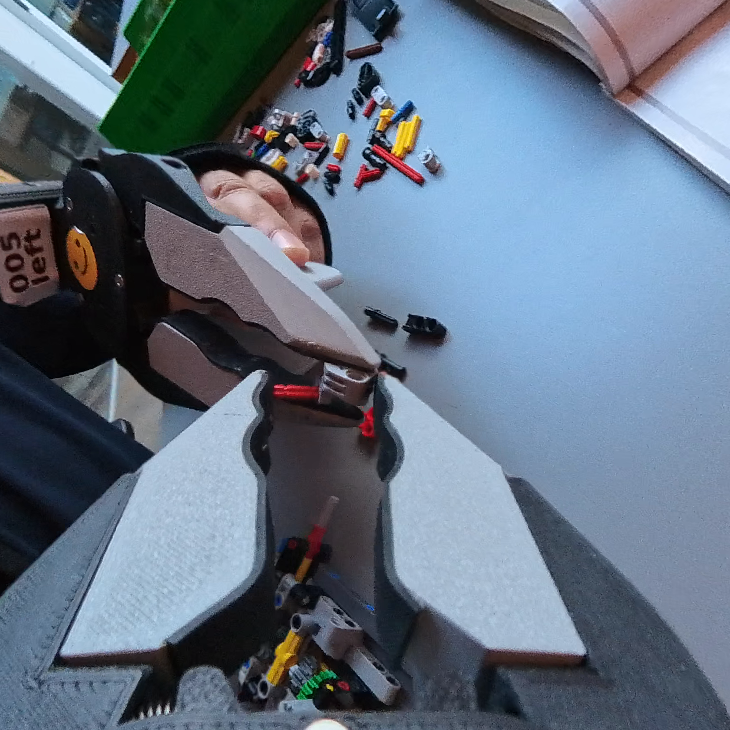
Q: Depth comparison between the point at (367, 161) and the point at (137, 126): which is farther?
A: The point at (137, 126)
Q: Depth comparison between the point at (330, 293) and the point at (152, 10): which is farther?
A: The point at (152, 10)
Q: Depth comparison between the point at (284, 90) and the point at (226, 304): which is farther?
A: The point at (284, 90)
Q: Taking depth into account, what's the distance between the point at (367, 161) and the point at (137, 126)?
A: 13.3 in
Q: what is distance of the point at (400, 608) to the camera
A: 2.7 in
